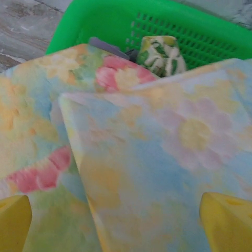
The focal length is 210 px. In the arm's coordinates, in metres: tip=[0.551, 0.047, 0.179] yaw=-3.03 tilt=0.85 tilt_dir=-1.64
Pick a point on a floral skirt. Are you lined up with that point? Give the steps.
Floral skirt: pixel (181, 147)
Where the gripper would land if lowered straight down: (110, 204)
Error right in the image ≈ 0.046 m
Error up in the image ≈ 0.033 m
Image right, in the arm's axes = (cos(yaw), sin(yaw)) = (cos(-3.03), sin(-3.03)) = (-0.994, -0.111)
Image up, in the arm's axes = (-sin(yaw), cos(yaw)) = (0.111, -0.994)
Move = error right × image right + error up × image up = 0.046 × (-0.994, -0.111) + 0.033 × (0.111, -0.994) = (-0.042, -0.038) m
New position = tip + move = (0.551, 0.047) + (-0.042, -0.038) = (0.509, 0.009) m
Distance to move = √((-0.042)² + (-0.038)²) = 0.057 m
Lined up (within 0.02 m)? 0.057 ≥ 0.02, so no
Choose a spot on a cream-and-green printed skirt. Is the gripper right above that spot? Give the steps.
Cream-and-green printed skirt: pixel (160, 55)
Where the gripper would land if lowered straight down: (110, 204)
Error right in the image ≈ 0.060 m
Error up in the image ≈ 0.142 m
Image right, in the arm's axes = (cos(yaw), sin(yaw)) = (cos(-3.03), sin(-3.03)) = (-0.994, -0.111)
Image up, in the arm's axes = (-sin(yaw), cos(yaw)) = (0.111, -0.994)
Move = error right × image right + error up × image up = 0.060 × (-0.994, -0.111) + 0.142 × (0.111, -0.994) = (-0.044, -0.148) m
New position = tip + move = (0.551, 0.047) + (-0.044, -0.148) = (0.507, -0.101) m
Distance to move = √((-0.044)² + (-0.148)²) = 0.154 m
Lined up (within 0.02 m)? 0.154 ≥ 0.02, so no
